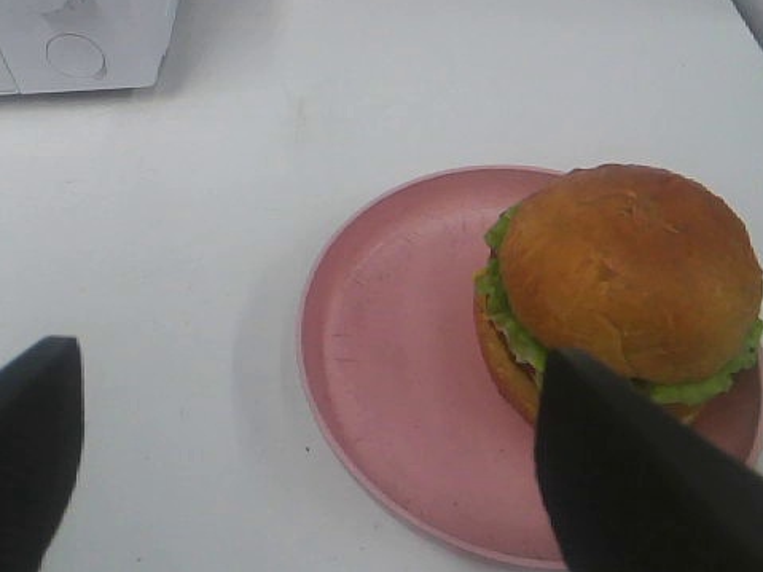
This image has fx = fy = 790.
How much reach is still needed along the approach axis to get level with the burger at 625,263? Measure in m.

Approximately 0.166 m.

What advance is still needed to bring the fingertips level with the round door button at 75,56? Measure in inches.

16.0 in more.

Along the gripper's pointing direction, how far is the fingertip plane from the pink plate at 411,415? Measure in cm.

20.9 cm more.

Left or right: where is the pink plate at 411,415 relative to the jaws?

right

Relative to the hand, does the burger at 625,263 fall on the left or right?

Hmm, right.

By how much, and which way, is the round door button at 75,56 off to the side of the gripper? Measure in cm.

Estimate: 14.7 cm left.

